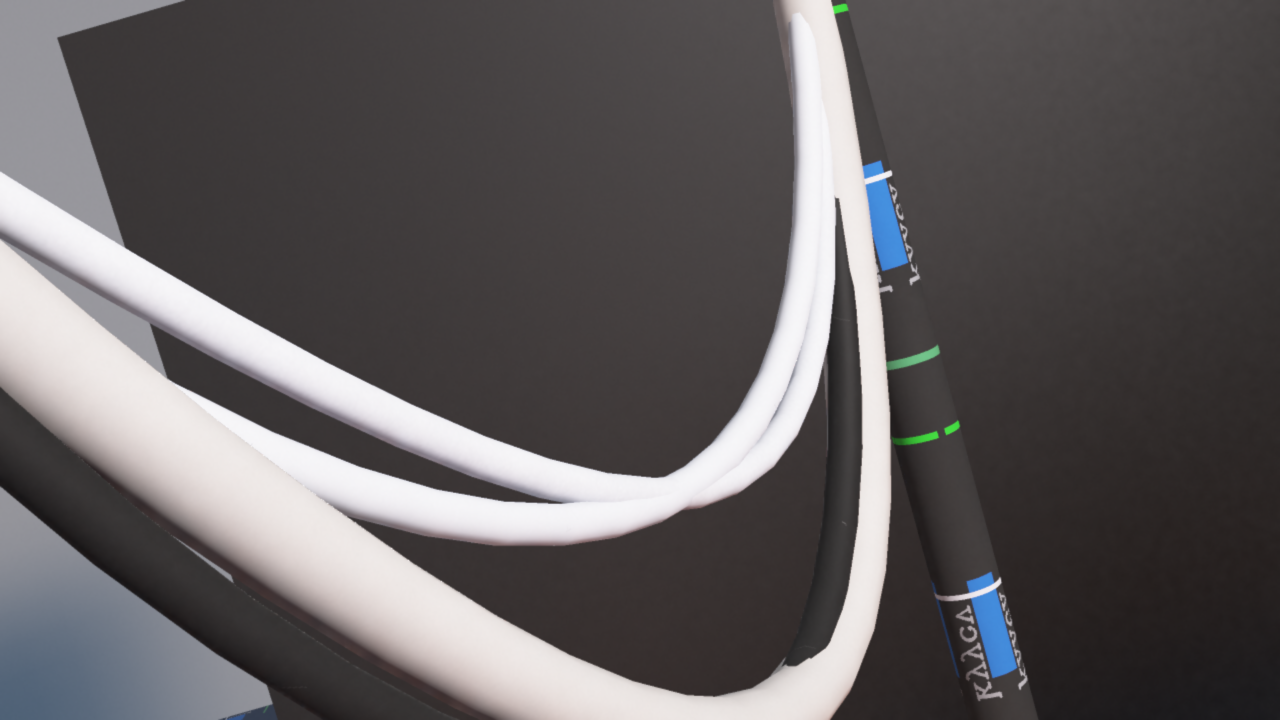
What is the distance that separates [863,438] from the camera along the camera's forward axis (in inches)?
14.55

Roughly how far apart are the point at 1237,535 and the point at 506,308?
1.208 feet

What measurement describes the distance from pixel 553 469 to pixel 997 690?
192 mm

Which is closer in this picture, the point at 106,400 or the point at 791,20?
the point at 106,400

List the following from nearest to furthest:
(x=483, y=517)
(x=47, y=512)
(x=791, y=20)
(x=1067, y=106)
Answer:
(x=47, y=512) < (x=483, y=517) < (x=791, y=20) < (x=1067, y=106)

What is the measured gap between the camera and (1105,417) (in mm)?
854

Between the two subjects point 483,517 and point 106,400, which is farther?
point 483,517

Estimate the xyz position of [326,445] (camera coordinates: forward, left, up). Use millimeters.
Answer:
(847, 149, -41)

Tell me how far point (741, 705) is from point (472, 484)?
1.852 ft

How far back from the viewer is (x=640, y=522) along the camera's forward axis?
0.281 m

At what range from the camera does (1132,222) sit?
84.3 centimetres

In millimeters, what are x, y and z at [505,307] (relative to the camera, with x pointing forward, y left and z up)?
(841, 63, 25)

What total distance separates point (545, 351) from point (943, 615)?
1.463 feet

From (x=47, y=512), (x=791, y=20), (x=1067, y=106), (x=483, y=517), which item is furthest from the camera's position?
(x=1067, y=106)

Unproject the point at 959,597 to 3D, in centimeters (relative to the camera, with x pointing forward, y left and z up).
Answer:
(41.3, -7.4, -5.5)

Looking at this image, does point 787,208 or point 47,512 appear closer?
point 47,512

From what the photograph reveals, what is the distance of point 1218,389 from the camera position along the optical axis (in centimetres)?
85.4

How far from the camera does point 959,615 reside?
41.4 centimetres

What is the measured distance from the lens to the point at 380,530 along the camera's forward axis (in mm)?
852

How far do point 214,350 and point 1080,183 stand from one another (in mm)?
691

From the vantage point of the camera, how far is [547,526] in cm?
25.5

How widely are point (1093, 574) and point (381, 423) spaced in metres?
0.691

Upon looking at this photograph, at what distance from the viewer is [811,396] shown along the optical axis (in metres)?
0.351
